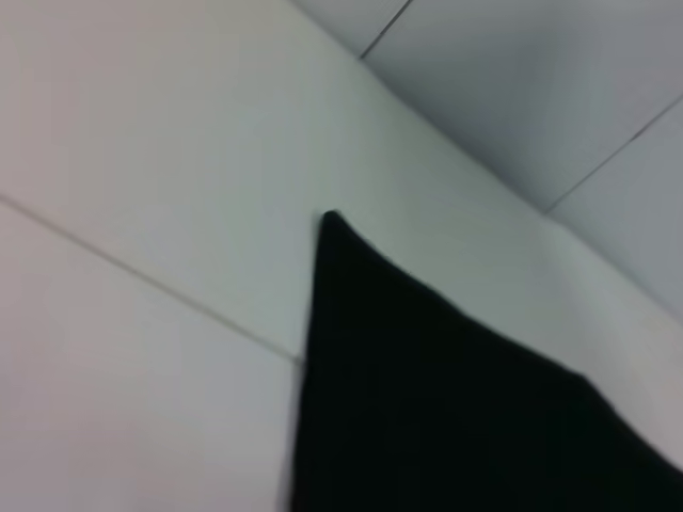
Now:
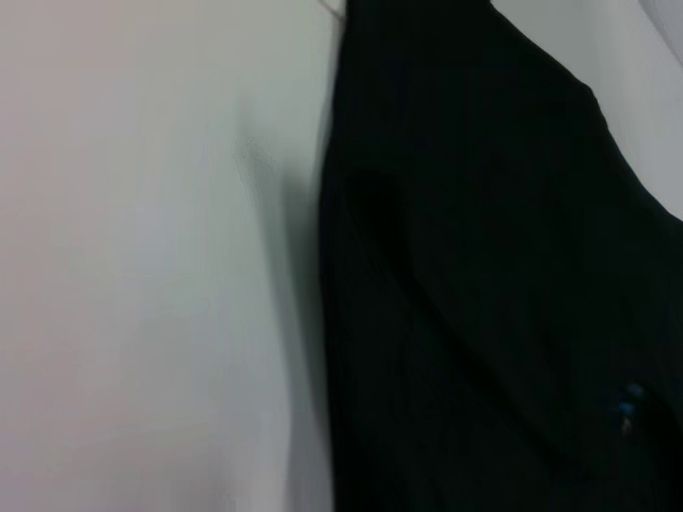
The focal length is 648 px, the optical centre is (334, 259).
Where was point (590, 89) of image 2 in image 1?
[584, 374]
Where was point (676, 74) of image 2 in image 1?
[674, 336]
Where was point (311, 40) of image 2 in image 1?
[265, 392]
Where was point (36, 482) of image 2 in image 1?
out of view
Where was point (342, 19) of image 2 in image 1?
[300, 362]
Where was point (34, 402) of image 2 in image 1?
out of view
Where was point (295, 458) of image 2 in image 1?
out of view
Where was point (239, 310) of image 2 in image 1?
out of view
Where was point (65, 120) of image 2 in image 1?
out of view
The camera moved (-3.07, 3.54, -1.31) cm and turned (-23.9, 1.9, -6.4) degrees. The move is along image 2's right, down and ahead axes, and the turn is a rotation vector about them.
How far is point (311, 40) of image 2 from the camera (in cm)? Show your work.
Same point in image 1: (265, 392)
Lens distortion: small
Corrected for the turn = (265, 392) rotated by (23.9, -1.9, 6.4) degrees = (243, 108)
Parallax in x = 243 - 311 = -68 px
Pixels from centre = 243 - 334 = -91 px
Depth = (focal length * move right - pixels from centre * move ahead) / parallax = (648 * (-3.07) - (-91) * (-1.31)) / (-68) = (-1989.36 - 119.21) / (-68) = -2108.57 / (-68) = 31.0 cm
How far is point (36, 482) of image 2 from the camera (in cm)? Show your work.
Same point in image 1: out of view, so can't triangulate
Estimated depth ≈ 16.0 cm
